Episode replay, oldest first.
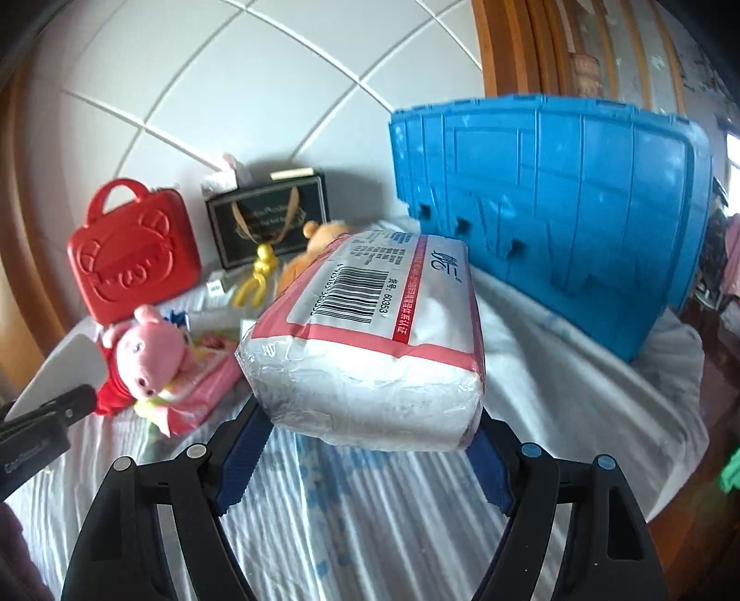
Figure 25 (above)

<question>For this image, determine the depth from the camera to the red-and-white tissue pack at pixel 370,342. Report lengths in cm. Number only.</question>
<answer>8.0</answer>
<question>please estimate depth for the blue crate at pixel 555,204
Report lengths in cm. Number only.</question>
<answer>24.2</answer>
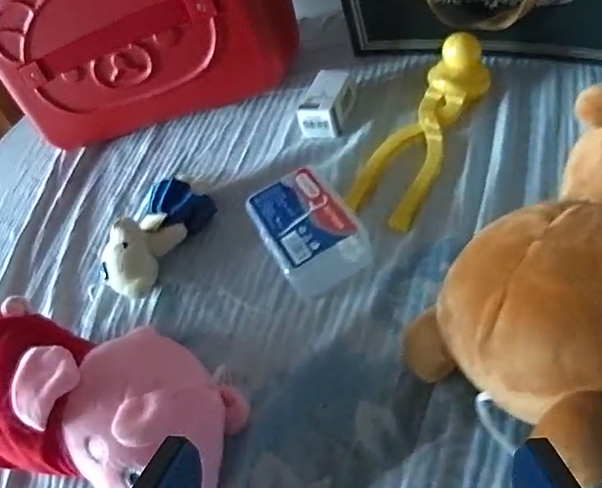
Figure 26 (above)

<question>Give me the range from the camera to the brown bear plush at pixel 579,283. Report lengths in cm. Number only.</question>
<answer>17.2</answer>
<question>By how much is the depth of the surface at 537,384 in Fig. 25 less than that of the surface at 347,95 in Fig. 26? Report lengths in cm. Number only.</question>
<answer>16.8</answer>
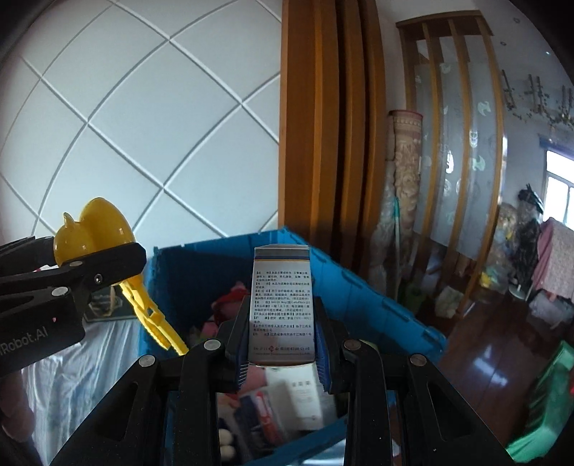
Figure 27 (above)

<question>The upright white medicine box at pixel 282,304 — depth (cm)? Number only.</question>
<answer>10.1</answer>
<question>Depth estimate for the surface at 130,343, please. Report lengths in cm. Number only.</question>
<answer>55.5</answer>
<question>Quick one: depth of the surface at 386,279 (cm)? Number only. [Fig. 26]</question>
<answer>31.8</answer>
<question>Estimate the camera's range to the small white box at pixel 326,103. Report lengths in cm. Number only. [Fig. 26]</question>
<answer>40.4</answer>
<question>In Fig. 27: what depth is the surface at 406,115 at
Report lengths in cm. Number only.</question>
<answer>86.8</answer>
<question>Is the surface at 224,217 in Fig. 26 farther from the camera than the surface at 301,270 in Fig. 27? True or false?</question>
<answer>True</answer>
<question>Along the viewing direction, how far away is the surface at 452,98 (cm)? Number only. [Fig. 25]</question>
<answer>72.6</answer>
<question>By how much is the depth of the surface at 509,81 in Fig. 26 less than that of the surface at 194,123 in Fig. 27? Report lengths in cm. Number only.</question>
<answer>24.9</answer>
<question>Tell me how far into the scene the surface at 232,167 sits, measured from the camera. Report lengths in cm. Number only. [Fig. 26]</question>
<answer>43.7</answer>
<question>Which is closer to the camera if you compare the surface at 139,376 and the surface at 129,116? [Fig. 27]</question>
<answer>surface at 139,376</answer>
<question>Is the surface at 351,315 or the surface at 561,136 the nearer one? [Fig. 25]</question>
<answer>surface at 351,315</answer>
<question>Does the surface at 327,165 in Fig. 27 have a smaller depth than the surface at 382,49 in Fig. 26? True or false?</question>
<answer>False</answer>
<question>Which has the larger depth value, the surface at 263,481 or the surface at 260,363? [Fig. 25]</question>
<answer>surface at 263,481</answer>
